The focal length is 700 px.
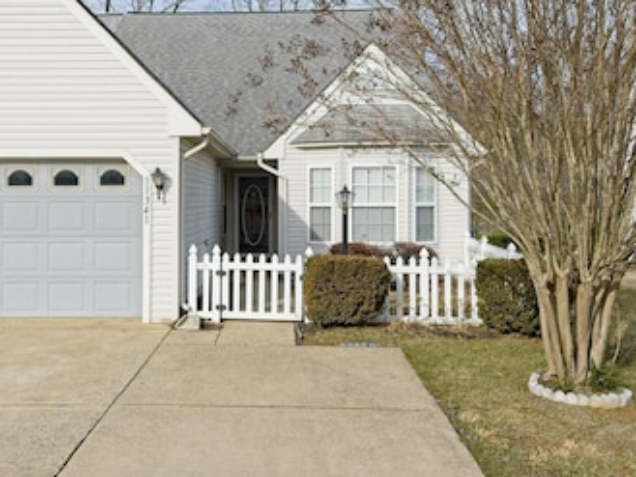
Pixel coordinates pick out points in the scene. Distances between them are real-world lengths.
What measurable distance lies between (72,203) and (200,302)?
255 centimetres

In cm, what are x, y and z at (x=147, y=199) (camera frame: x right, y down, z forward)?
(-259, -59, 1031)

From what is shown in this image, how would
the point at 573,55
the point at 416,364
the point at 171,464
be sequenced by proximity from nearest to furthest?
the point at 171,464 < the point at 573,55 < the point at 416,364

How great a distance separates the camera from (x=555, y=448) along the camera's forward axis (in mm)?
5499

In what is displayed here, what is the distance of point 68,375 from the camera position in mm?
7200

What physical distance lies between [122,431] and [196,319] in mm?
4644

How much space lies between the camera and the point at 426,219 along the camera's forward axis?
1428 cm

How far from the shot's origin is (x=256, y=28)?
728 inches

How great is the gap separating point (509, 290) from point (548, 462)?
4.69 m

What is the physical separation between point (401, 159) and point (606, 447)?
8875mm

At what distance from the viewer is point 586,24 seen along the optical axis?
6.14 m

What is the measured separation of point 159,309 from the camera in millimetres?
10366

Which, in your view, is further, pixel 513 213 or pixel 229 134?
pixel 229 134

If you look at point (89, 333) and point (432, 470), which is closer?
point (432, 470)

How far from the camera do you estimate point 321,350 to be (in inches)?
346

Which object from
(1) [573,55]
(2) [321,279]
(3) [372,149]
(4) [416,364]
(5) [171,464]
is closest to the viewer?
(5) [171,464]

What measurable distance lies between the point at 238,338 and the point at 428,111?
407 centimetres

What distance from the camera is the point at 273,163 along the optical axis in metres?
15.2

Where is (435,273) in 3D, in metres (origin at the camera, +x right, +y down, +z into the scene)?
(1.64, 0.48, 10.17)

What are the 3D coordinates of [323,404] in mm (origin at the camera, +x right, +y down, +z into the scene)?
(34, 1512, 6465)

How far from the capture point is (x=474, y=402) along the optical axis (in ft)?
21.9

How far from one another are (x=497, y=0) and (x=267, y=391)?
4.21 m

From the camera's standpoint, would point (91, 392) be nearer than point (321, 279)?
Yes
